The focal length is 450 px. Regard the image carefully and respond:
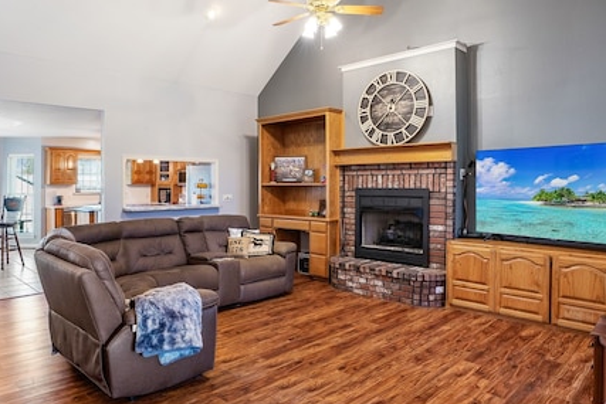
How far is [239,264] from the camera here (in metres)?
5.04

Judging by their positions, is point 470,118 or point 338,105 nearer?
point 470,118

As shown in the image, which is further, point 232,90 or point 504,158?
point 232,90

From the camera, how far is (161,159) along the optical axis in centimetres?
642

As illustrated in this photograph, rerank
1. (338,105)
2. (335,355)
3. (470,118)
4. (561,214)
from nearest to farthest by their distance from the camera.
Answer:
(335,355) < (561,214) < (470,118) < (338,105)

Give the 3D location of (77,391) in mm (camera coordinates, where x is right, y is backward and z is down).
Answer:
(-1538, -2886, 1296)

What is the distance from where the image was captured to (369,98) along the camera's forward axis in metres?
6.04

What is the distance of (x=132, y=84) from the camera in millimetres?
6078

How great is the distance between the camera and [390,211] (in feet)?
20.1

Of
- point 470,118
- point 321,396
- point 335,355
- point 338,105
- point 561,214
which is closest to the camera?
point 321,396

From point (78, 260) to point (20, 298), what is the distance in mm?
3155

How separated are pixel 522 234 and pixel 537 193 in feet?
1.50

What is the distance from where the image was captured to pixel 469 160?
5.68 metres

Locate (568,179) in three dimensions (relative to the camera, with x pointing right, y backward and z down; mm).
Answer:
(2532, -4724, -221)

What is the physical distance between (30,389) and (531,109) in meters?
5.47

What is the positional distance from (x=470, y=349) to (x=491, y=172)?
2063mm

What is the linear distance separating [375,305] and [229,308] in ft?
5.54

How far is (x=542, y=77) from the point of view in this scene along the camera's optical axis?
5206mm

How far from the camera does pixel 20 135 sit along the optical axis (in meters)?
9.01

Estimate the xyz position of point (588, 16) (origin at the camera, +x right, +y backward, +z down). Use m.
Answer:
(2.84, -4.94, -1.88)

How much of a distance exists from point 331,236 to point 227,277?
199 centimetres

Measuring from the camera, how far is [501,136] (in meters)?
5.50

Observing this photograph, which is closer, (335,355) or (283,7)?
(335,355)
